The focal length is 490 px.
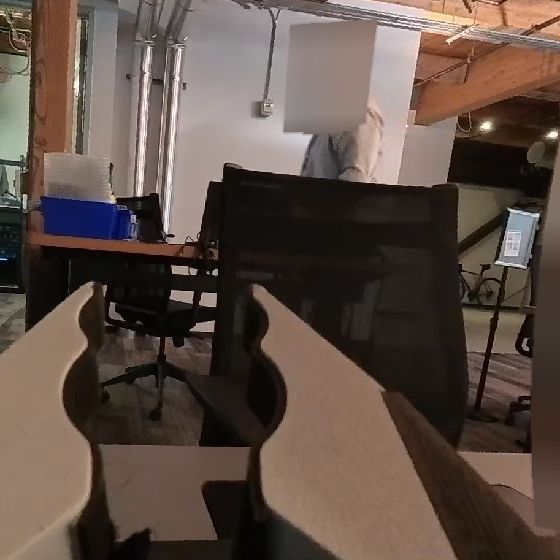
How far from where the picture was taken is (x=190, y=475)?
35.1cm

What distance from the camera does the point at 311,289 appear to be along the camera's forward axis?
0.86 m

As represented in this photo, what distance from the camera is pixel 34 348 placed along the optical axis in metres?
0.10

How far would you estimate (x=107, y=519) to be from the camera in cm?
26.9

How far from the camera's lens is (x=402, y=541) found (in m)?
0.07

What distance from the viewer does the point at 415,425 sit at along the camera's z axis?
0.09m

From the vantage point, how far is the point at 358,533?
0.223 feet

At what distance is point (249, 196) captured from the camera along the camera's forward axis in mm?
854

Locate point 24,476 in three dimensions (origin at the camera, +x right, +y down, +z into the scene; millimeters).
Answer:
(-39, 30, 66)

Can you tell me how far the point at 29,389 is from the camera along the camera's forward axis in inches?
3.27
